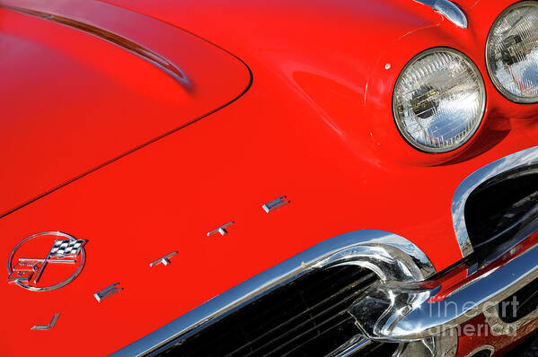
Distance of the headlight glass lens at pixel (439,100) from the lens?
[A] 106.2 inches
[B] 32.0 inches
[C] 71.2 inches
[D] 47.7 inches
[D] 47.7 inches
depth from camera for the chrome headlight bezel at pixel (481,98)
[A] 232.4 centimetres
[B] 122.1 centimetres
[B] 122.1 centimetres
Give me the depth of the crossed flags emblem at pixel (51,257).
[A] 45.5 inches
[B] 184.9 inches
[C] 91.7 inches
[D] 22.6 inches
[A] 45.5 inches
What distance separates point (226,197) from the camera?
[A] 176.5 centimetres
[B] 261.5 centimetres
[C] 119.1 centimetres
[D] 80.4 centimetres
[C] 119.1 centimetres
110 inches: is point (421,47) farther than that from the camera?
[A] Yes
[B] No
[B] No
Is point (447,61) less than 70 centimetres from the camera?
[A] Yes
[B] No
[B] No
